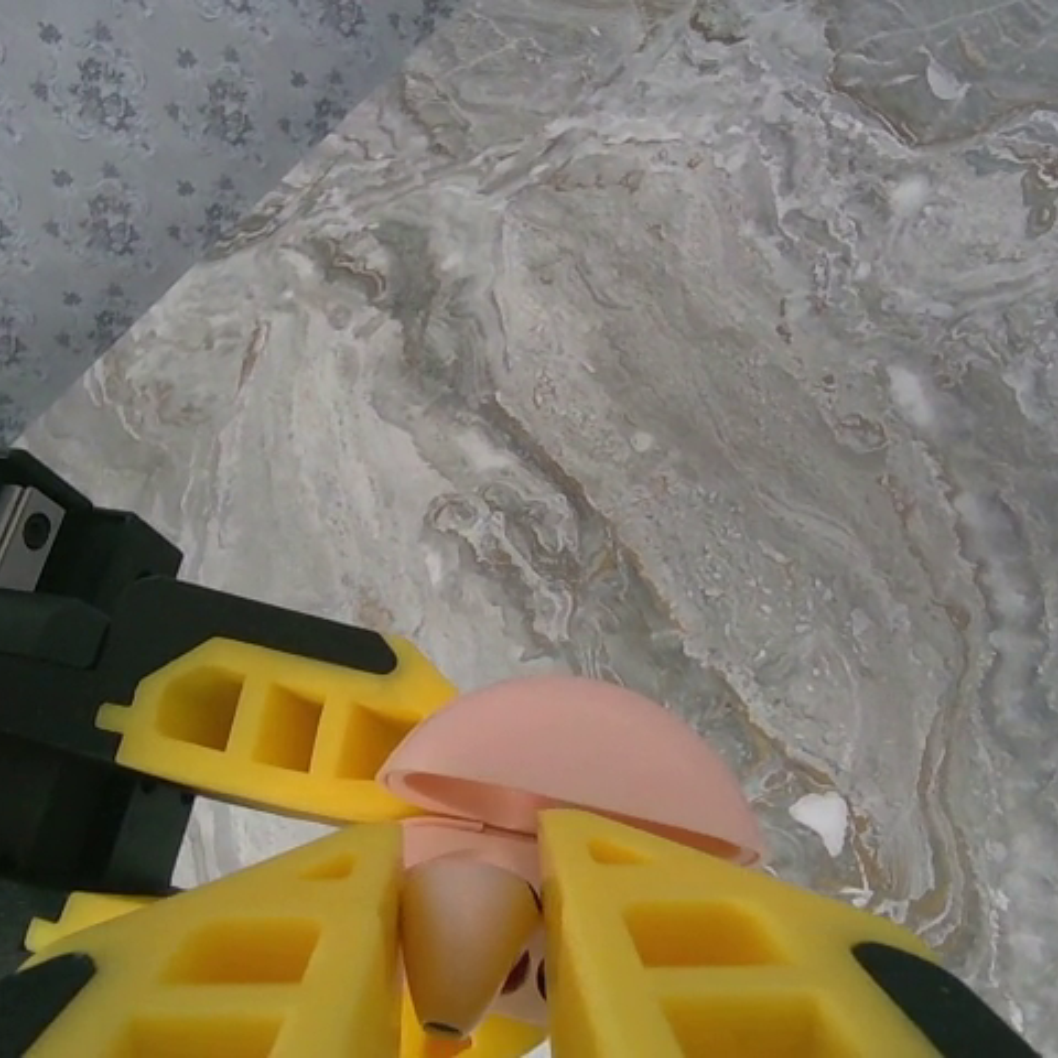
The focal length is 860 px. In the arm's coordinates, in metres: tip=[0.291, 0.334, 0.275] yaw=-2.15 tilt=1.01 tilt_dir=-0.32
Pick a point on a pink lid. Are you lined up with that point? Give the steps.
Pink lid: at (519, 748)
Spot straight below the gripper: (471, 855)
Error right in the picture ≈ 0.005 m
Error up in the picture ≈ 0.012 m
Picture right, in the arm's axes = (cos(yaw), sin(yaw)) = (cos(-2.15), sin(-2.15)) = (-0.547, -0.837)
Picture up, in the arm's axes = (-sin(yaw), cos(yaw)) = (0.837, -0.547)
Move = error right × picture right + error up × picture up = 0.005 × (-0.547, -0.837) + 0.012 × (0.837, -0.547) = (0.007, -0.011) m
New position = tip + move = (0.291, 0.334) + (0.007, -0.011) = (0.298, 0.323) m
Length of the move = √(0.007² + (-0.011)²) = 0.013 m
Lined up (within 0.02 m)? 0.013 < 0.02, so yes
